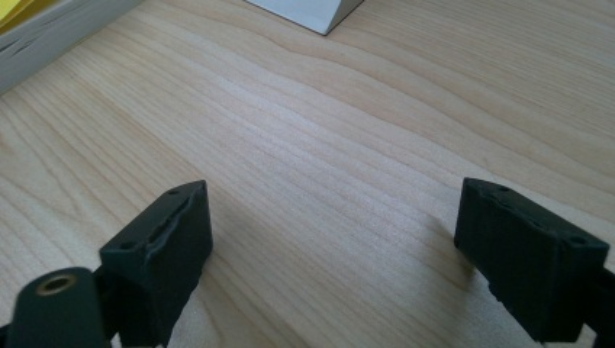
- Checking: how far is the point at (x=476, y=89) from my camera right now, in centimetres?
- 13.4 centimetres
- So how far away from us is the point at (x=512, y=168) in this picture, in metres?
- 0.115 metres
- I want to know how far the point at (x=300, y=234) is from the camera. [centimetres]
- 10.3 centimetres
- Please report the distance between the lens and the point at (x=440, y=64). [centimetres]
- 14.2 centimetres
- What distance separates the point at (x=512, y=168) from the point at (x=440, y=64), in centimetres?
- 5.7 centimetres
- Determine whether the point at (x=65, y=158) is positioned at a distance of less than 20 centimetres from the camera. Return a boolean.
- True
